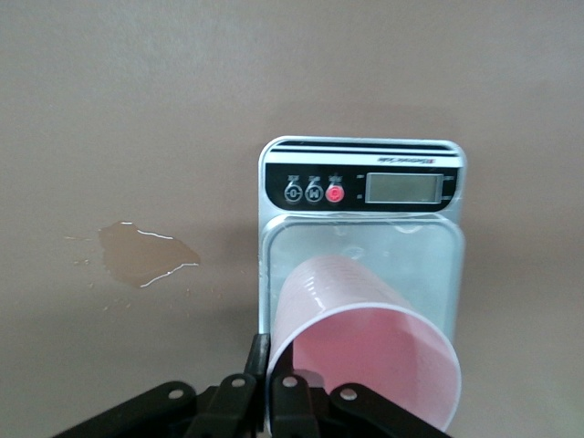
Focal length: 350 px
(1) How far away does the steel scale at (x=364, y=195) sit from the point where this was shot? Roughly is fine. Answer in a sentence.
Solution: The z-distance from the camera to the steel scale at (x=364, y=195) is 25 cm.
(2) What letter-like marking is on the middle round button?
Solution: It looks like an M.
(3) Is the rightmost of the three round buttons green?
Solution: No, it's red.
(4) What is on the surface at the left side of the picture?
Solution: It is a small puddle of clear liquid.
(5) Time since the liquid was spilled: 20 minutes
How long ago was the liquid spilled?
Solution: 20 minutes ago
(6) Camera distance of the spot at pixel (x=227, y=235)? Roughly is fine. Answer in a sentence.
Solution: The spot at pixel (x=227, y=235) has a depth from the camera of 27 cm.
